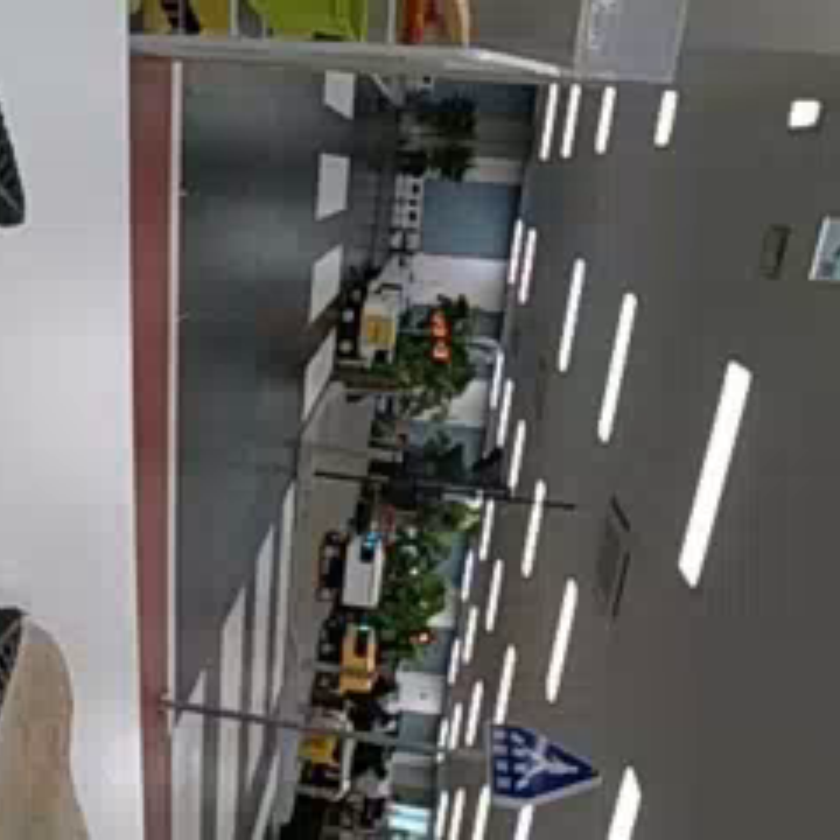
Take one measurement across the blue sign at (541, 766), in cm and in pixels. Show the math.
Actual size ≈ 43.6 cm
Opposite edges: (491, 766), (589, 766)
Size in the image = 589 - 491 = 98 px
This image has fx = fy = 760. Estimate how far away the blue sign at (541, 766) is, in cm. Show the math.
Distance from the camera = focal length * actual size / size in the image = 760 * 43.6 / 98 = 338.1 cm
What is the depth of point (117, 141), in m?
0.544
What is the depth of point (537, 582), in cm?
757.4
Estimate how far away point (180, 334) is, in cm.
326.0
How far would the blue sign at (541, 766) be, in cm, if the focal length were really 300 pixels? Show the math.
Distance from the camera = focal length * actual size / size in the image = 300 * 43.6 / 98 = 133.5 cm
